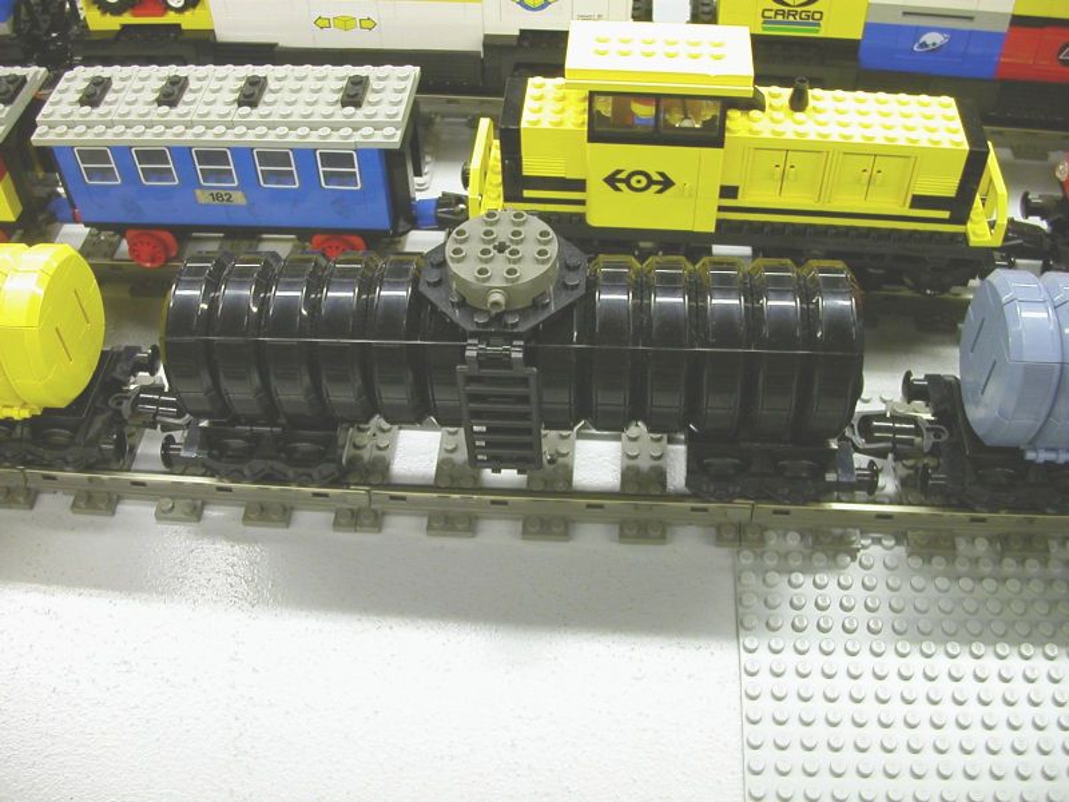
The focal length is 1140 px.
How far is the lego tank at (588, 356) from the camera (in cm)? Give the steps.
Edges: (165, 343), (862, 352)
Actual size ~ 22.0 cm
Apparent size = sqrt((862 - 165)**2 + (352 - 343)**2) = 697 px
Distance = focal length * actual size / apparent size = 1140 * 22.0 / 697 = 36.0 cm
